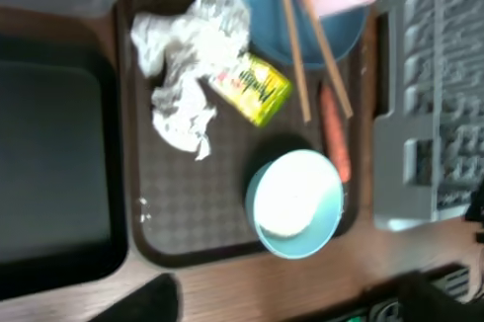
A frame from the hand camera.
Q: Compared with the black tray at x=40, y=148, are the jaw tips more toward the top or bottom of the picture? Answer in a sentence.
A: The jaw tips are nearer the bottom of the picture than the black tray at x=40, y=148.
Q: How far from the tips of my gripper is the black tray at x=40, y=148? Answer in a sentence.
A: Distance from the claw tips to the black tray at x=40, y=148 is estimated at 26.6 centimetres.
